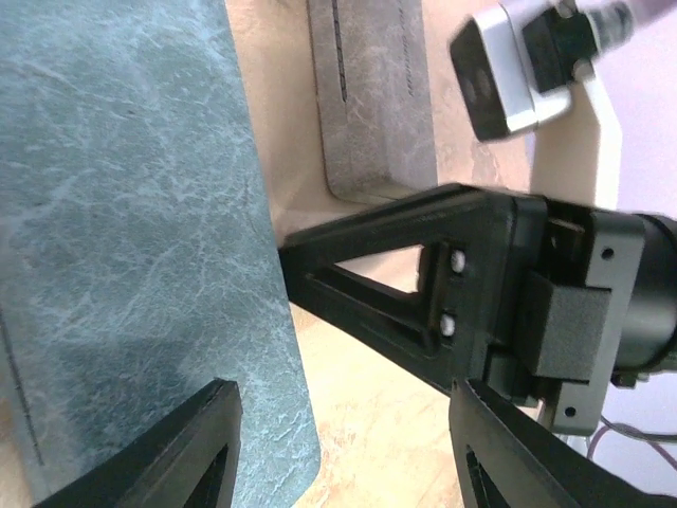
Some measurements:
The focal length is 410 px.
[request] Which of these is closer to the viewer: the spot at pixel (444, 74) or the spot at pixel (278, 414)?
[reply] The spot at pixel (278, 414), it seems.
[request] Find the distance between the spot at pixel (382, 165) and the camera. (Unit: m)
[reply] About 0.182 metres.
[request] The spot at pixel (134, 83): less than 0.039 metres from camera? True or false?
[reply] False
